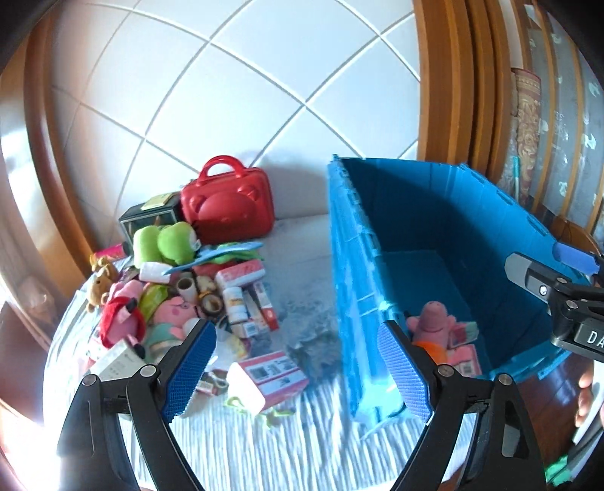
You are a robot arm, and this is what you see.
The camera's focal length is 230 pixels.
Q: How far does the red bear-faced case located at (x=230, y=207) lie from the point of view of this shot? [m]
A: It's 0.684 m away.
Q: Tell me the distance from the viewpoint to the green plush located at (x=166, y=242). [m]
A: Roughly 0.579 m from the viewpoint.
Q: What's the depth of the striped cloth located at (x=286, y=446) in this frame? [m]
A: About 0.307 m.
Q: which one closer to camera, point (x=197, y=251) or point (x=148, y=268)?
A: Should be point (x=148, y=268).
Q: Can you tell if point (x=179, y=191) is more than 2 m away from the camera? Answer yes or no.
A: no
Q: I'd like the distance from the camera to point (x=431, y=270). [m]
A: Its depth is about 0.610 m.
Q: How far are point (x=431, y=270) and the green plush located at (x=166, y=242) from each other? [m]
A: Looks like 0.771 m.
Q: closest to cam between point (x=423, y=204) and point (x=312, y=377)?
A: That's point (x=312, y=377).
